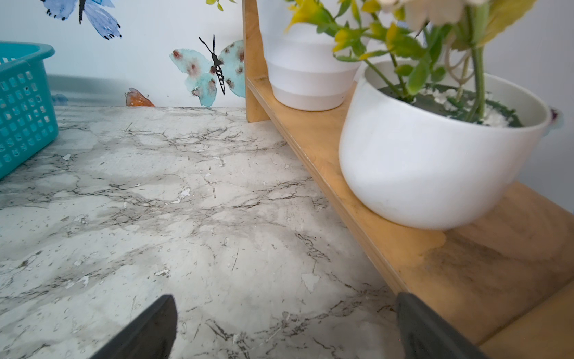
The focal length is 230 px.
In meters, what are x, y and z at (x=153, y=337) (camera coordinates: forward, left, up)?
(0.086, 0.051, -0.056)

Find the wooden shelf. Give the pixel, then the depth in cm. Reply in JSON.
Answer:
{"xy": [449, 259], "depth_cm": 13.7}

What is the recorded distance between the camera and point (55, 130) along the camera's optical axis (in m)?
0.307

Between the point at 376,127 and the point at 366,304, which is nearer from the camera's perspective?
the point at 376,127

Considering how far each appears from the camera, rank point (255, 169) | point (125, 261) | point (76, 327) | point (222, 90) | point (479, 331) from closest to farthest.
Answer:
point (479, 331) < point (76, 327) < point (125, 261) < point (255, 169) < point (222, 90)

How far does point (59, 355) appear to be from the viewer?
0.485ft

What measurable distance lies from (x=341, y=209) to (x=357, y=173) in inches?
1.17

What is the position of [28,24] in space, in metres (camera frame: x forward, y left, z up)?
(0.340, 0.396, 0.221)

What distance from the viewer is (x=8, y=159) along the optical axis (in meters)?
0.253

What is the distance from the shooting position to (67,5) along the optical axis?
332 mm

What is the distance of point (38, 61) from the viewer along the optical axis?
0.255 metres

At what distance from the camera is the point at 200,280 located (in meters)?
0.191

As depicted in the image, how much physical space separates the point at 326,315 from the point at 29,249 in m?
0.263

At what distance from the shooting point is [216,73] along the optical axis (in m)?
0.401

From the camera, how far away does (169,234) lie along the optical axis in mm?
221

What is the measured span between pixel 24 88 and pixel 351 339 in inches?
15.84

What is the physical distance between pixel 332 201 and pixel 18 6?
0.523 m

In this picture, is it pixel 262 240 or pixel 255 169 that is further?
pixel 255 169
